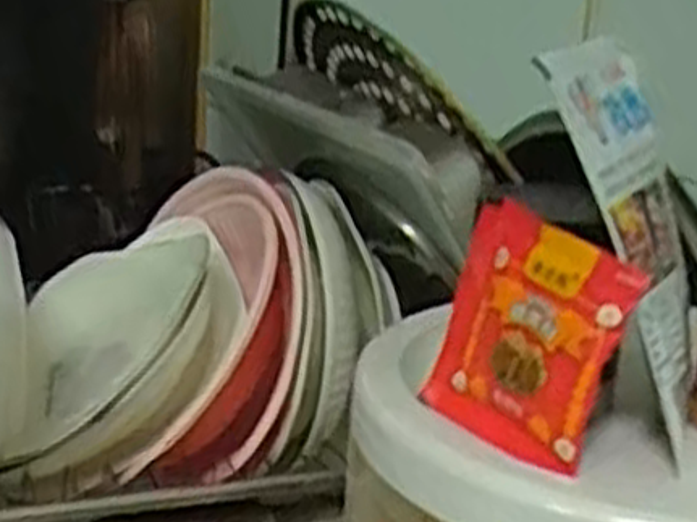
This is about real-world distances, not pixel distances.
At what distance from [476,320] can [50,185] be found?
15.13 inches

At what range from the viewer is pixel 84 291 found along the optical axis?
0.643m

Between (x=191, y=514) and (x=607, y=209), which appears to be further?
(x=191, y=514)

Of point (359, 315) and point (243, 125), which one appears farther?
point (243, 125)

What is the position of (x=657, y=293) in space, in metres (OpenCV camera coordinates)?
(0.105, 0.011, 0.417)

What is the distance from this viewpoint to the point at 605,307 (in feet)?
1.277

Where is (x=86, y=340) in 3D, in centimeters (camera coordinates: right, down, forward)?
(-13.6, 4.1, 62.9)

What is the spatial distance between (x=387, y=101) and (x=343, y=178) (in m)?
0.056

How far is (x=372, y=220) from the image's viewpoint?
2.045ft

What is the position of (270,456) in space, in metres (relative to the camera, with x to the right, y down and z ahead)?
(-0.039, 0.099, 0.614)

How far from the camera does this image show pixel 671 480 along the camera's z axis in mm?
412

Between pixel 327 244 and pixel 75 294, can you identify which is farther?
pixel 75 294

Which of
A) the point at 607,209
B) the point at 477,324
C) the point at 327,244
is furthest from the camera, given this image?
the point at 327,244

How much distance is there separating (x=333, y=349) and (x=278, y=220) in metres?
0.072

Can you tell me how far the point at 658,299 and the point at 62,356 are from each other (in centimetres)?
34.0

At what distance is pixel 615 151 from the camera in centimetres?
40.9

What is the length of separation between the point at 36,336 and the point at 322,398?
161 millimetres

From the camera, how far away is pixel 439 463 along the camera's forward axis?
1.386ft

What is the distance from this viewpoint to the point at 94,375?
0.620 meters

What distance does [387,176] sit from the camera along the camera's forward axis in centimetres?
60.7

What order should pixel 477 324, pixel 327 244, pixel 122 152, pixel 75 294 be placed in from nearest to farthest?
1. pixel 477 324
2. pixel 327 244
3. pixel 75 294
4. pixel 122 152

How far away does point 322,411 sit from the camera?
0.607 meters

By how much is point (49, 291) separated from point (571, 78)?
13.66 inches
